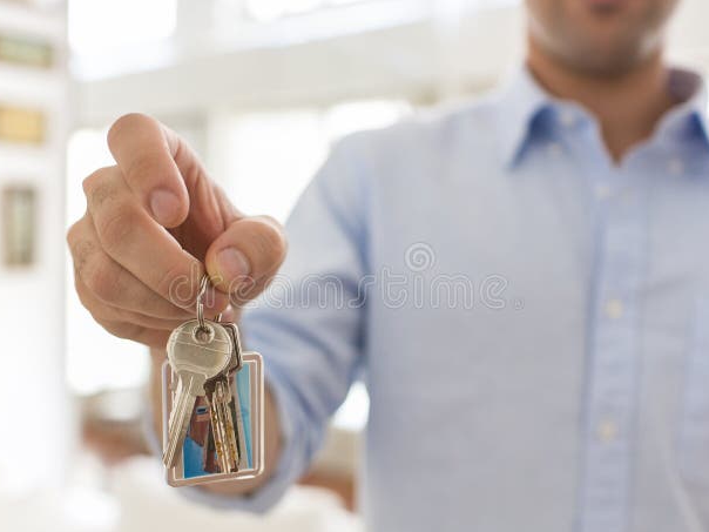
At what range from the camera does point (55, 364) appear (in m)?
1.89

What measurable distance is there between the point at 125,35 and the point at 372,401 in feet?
1.03

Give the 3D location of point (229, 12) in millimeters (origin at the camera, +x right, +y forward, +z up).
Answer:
(-60, 389, 121)

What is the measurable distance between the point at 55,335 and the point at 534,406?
165 cm

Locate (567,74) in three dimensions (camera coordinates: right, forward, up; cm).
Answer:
(15, 59, 14)

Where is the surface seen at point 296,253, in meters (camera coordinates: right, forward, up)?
(-0.03, 0.47, 0.01)

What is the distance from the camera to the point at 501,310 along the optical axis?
0.54m

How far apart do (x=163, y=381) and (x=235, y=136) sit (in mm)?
218

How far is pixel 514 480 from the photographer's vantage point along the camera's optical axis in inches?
21.3

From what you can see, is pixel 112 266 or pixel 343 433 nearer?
pixel 112 266

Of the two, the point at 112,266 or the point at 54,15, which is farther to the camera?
the point at 54,15

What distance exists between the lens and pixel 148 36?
365 mm

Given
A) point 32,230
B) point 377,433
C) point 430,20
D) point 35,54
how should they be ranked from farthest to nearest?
point 32,230
point 35,54
point 377,433
point 430,20

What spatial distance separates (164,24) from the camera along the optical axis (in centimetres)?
36

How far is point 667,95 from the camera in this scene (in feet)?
2.01

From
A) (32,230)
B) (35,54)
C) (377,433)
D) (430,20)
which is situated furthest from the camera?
(32,230)

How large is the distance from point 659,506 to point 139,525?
102 centimetres

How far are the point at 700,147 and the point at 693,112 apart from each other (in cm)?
3

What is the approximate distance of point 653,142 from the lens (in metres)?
0.55

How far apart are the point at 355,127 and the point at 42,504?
1.16 m

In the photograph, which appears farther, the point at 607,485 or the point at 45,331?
the point at 45,331

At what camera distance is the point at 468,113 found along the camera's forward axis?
2.05 ft

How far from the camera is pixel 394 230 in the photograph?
1.79 ft
